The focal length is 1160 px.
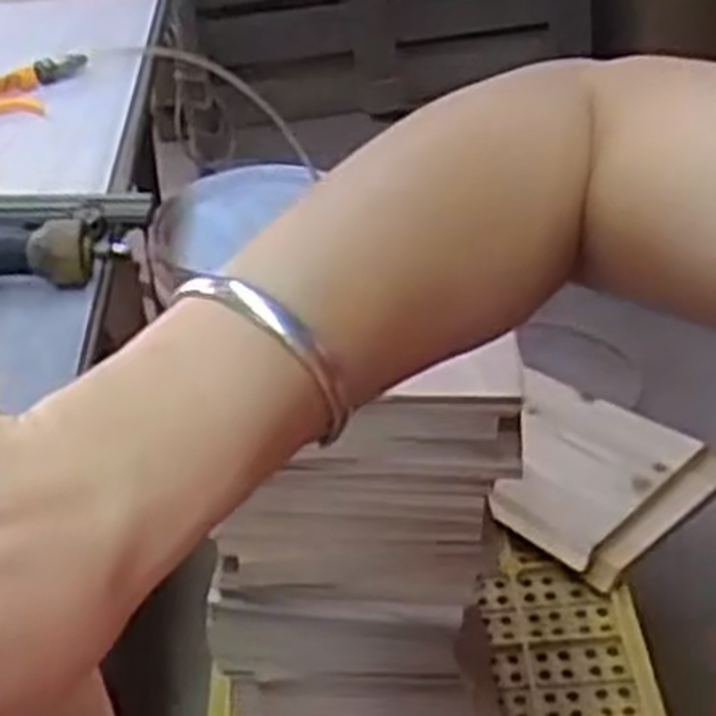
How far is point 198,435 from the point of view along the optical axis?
12.25 inches

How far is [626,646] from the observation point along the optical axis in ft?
3.61

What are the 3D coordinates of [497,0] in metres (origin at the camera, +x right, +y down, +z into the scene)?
(0.333, -0.849, 2.726)

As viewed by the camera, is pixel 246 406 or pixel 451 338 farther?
pixel 451 338

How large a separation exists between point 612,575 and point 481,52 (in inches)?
73.61

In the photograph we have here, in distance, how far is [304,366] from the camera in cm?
32.9

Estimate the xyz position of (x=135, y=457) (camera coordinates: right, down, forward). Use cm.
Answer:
(-5.8, 2.6, 30.2)

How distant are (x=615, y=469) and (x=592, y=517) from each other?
6.3 cm

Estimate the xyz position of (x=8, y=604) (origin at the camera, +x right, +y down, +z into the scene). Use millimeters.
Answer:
(-82, 58, 273)

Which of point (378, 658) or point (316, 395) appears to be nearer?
point (316, 395)

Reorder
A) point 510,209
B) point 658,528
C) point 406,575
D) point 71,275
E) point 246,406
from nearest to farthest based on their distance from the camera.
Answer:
point 246,406, point 510,209, point 406,575, point 71,275, point 658,528

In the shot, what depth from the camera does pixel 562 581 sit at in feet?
3.79

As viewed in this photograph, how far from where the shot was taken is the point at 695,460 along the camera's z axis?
1244 mm

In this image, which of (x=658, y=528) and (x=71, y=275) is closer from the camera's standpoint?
(x=71, y=275)

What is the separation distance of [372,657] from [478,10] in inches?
84.73

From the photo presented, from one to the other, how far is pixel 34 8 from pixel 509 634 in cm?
94.3

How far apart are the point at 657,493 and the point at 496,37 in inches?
71.28

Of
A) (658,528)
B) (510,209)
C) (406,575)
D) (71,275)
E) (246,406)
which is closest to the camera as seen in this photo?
(246,406)

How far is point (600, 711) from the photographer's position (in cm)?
104.9

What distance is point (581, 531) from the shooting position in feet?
3.87

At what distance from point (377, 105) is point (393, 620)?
1934mm

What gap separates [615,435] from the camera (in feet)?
4.19

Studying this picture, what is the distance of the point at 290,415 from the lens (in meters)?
0.33
